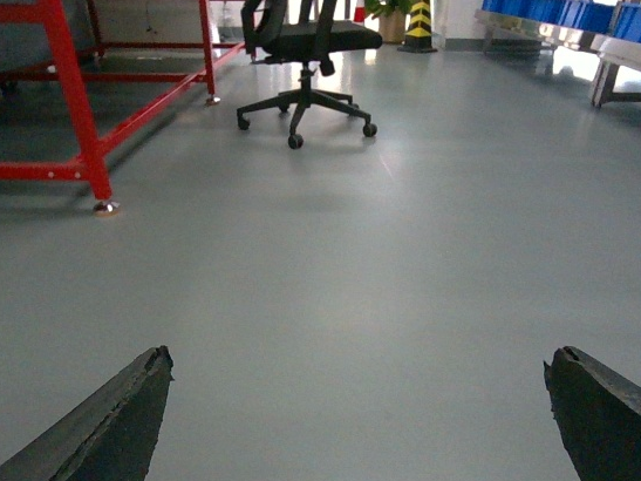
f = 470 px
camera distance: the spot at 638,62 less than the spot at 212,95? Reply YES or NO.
YES
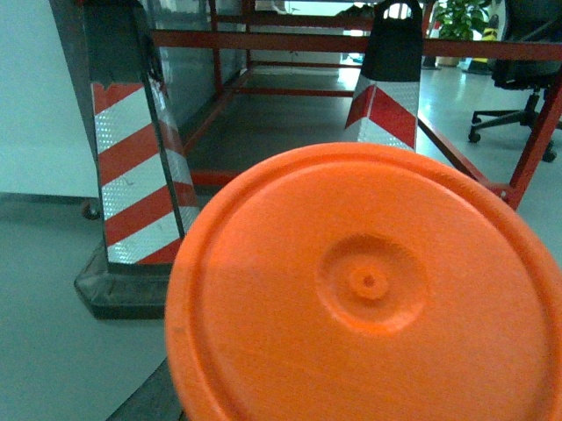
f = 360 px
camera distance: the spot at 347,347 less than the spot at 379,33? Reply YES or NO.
YES
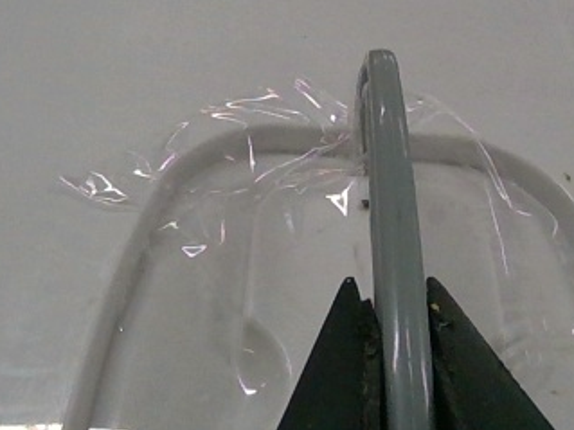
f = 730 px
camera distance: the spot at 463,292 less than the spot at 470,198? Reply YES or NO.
YES
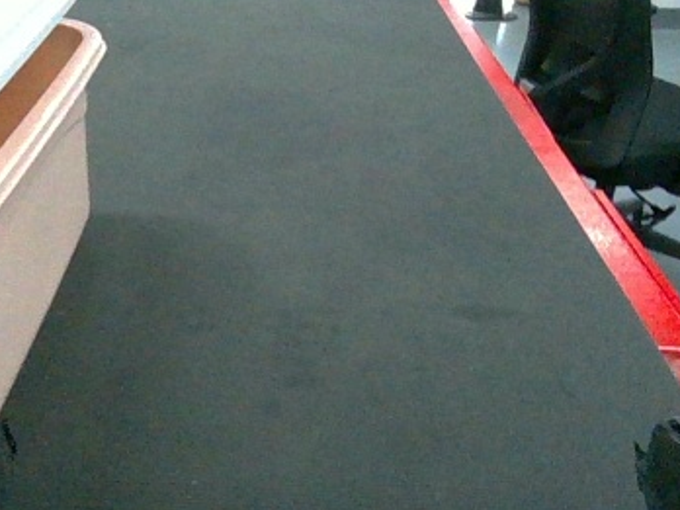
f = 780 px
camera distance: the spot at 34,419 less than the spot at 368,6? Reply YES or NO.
YES
